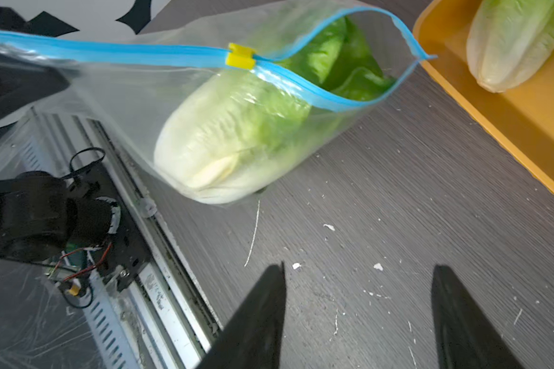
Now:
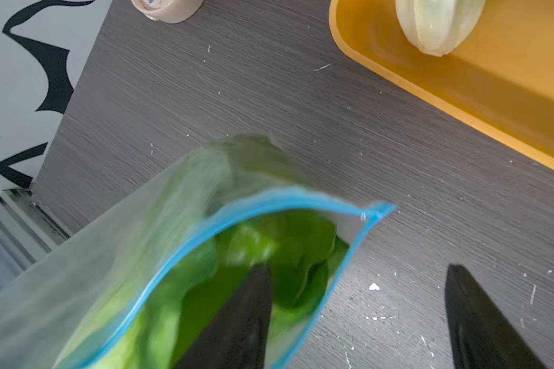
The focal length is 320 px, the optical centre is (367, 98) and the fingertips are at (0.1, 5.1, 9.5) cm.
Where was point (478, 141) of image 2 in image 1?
[504, 173]
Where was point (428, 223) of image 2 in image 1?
[442, 228]
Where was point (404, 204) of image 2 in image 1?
[424, 205]
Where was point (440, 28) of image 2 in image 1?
[504, 68]
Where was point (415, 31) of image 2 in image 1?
[480, 63]
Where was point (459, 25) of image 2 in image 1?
[518, 72]
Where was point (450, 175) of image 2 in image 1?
[472, 194]
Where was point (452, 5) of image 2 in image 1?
[521, 53]
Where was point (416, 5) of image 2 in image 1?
[489, 43]
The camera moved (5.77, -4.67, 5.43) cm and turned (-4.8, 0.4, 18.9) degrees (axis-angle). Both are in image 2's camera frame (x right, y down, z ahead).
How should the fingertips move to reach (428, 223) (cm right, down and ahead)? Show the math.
Match in image 1: (442, 228)
Lens distortion: small
With the camera's turn undone = (442, 228) rotated by (4.8, -0.4, -18.9) degrees = (470, 168)
Parallax in y = 168 - 223 = -55 px
Pixels from centre = 168 - 98 = 70 px
Depth = (focal length * move down - pixels from centre * move ahead) / parallax = (320 * (-4.67) - 70 * 5.43) / (-55) = (-1494.4 - 380.1) / (-55) = -1874.5 / (-55) = 34.1 cm
Right of the camera ~ 6.6 cm
Down from the camera ~ 12.5 cm
From the fingertips = (right, down, depth) - fingertips = (6.6, 12.5, 34.1) - (0.1, 5.1, 9.5) = (6.5, 7.4, 24.6) cm
Would closing now pinch that exact spot? no
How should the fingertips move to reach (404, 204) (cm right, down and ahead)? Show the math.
Match in image 1: (424, 205)
Lens distortion: small
With the camera's turn undone = (424, 205) rotated by (4.8, -0.4, -18.9) degrees = (447, 153)
Parallax in y = 153 - 204 = -51 px
Pixels from centre = 153 - 98 = 55 px
Depth = (focal length * move down - pixels from centre * move ahead) / parallax = (320 * (-4.67) - 55 * 5.43) / (-51) = (-1494.4 - 298.65) / (-51) = -1793.05 / (-51) = 35.2 cm
Right of the camera ~ 4.1 cm
Down from the camera ~ 10.9 cm
From the fingertips = (right, down, depth) - fingertips = (4.1, 10.9, 35.2) - (0.1, 5.1, 9.5) = (4.0, 5.8, 25.7) cm
Would closing now pinch that exact spot? no
